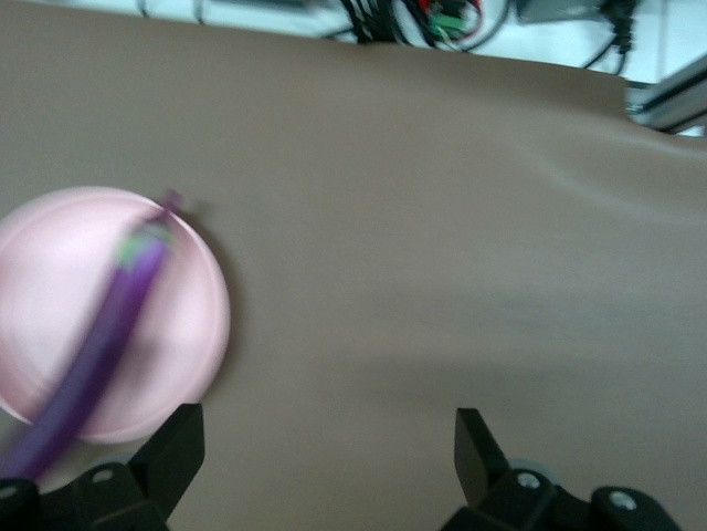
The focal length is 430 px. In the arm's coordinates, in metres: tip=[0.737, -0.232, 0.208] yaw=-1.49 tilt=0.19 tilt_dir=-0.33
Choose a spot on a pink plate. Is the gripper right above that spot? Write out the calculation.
Pink plate: at (55, 253)
Spot straight below the gripper: (328, 362)
Offset right in the picture ≈ -0.225 m
Offset up in the picture ≈ 0.096 m
Picture right, in the arm's axes = (cos(yaw), sin(yaw)) = (cos(-1.49), sin(-1.49)) = (0.081, -0.997)
Picture up, in the arm's axes = (-sin(yaw), cos(yaw)) = (0.997, 0.081)
Move = offset right × picture right + offset up × picture up = -0.225 × (0.081, -0.997) + 0.096 × (0.997, 0.081) = (0.077, 0.232) m
Goal = tip + move = (0.737, -0.232) + (0.077, 0.232) = (0.814, 0.000) m
Length of the move = √(0.077² + 0.232²) = 0.244 m
Lined up (within 0.02 m)? 0.244 ≥ 0.02, so no
